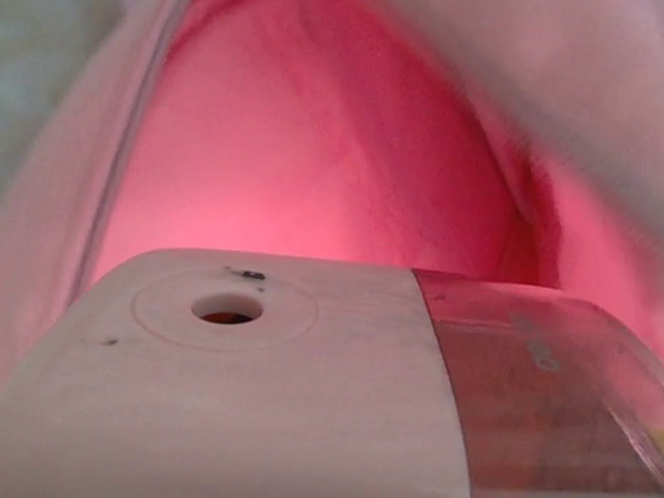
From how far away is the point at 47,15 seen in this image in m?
0.27

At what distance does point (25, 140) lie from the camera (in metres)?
0.26

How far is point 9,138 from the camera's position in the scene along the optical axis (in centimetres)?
25.8

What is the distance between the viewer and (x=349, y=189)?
27.0 cm

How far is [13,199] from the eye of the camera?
25.2cm

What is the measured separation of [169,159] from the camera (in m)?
0.25
